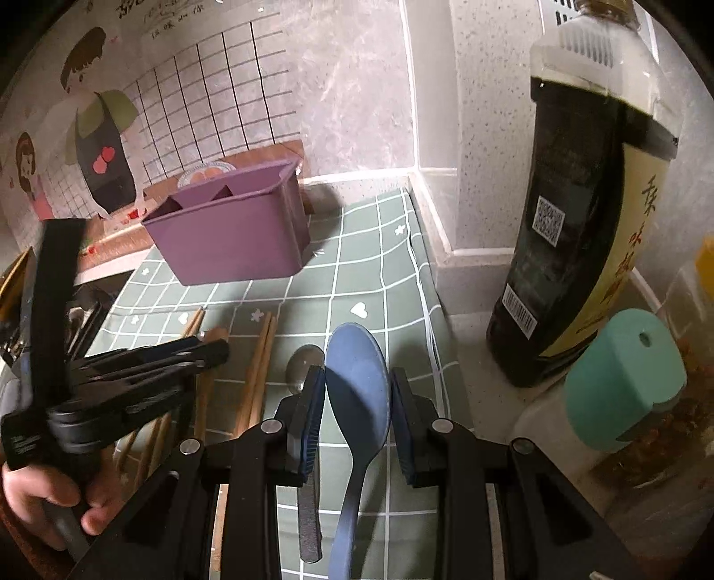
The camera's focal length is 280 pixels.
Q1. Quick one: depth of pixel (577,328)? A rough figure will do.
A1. Measured from the camera, pixel (577,328) is 12 cm away.

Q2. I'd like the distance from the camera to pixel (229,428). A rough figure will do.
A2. From the lens, pixel (229,428) is about 18 cm away.

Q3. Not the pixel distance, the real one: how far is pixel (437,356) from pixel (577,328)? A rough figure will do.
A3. Straight-line distance, pixel (437,356) to pixel (577,328): 10 cm.

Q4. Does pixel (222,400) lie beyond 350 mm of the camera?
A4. nope

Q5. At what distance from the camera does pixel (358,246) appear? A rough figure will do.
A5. Pixel (358,246) is at a depth of 31 cm.

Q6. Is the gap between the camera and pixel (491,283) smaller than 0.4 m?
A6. yep

